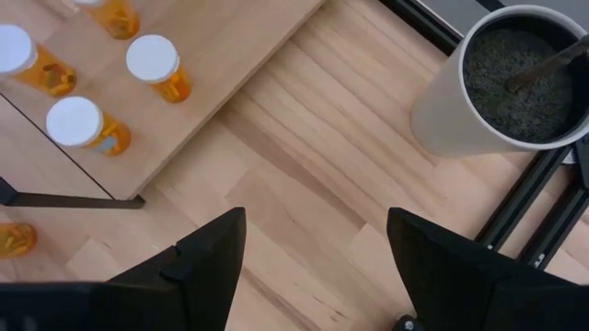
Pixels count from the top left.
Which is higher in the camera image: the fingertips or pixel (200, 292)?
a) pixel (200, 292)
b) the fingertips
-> b
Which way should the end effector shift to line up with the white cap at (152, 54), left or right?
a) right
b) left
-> b
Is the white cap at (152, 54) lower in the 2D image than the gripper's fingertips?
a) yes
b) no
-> b
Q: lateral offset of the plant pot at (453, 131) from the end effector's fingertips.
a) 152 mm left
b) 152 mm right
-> b
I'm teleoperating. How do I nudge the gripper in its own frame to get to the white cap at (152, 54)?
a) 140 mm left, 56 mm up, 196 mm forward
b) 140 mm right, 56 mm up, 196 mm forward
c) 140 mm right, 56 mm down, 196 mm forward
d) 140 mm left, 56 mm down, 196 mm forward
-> a
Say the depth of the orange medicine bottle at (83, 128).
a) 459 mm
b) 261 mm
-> b
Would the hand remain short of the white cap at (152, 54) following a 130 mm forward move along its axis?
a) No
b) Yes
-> b
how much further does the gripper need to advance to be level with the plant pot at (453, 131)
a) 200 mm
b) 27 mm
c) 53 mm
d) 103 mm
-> a
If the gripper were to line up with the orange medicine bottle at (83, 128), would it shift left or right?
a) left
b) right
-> a
